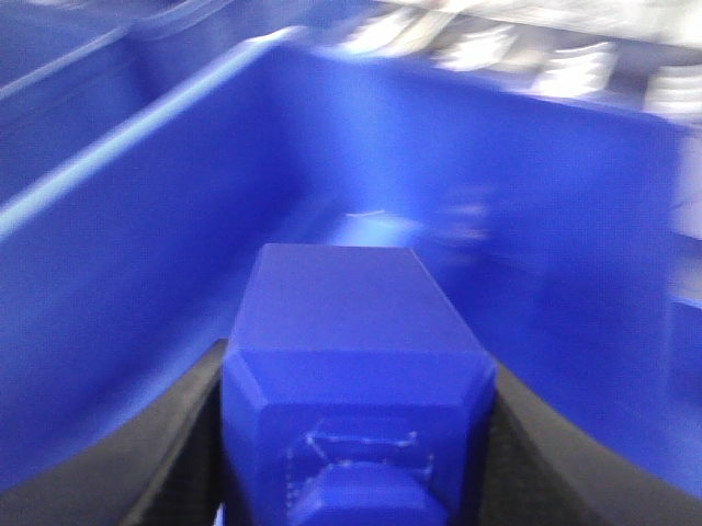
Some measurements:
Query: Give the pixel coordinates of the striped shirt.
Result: Can't see any striped shirt
